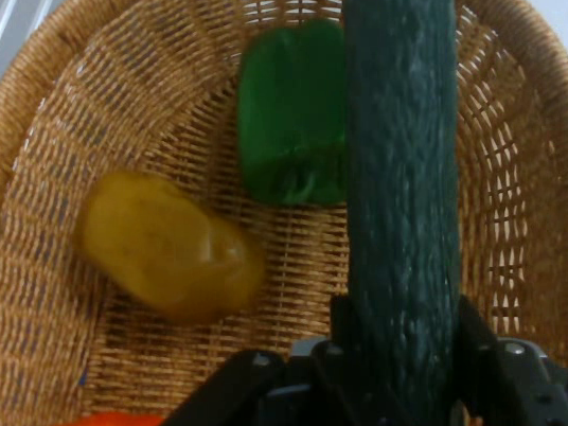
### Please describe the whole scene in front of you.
I'm looking down into a round, light brown woven basket while my black gripper holds a long, dark green cucumber. Inside the basket are a green pepper and a shiny, yellowish item that looks like a pepper. Part of something bright red-orange shows at the bottom edge of the view.

### Say the depth of the basket at pixel column 81, row 100.
About 322mm

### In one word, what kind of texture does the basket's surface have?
Woven

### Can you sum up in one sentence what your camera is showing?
My black gripper is holding a cucumber over a wicker basket that has a green pepper and a yellow, pepper-like item inside.

### At what distance from the camera does the green pepper at pixel column 286, row 116 appear?
About 281mm

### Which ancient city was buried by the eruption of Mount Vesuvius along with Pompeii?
Herculaneum was buried along with Pompeii in AD 79.

### how far behind the spot at column 425, row 378, depth-wise, is the spot at column 474, row 246?
About 162mm

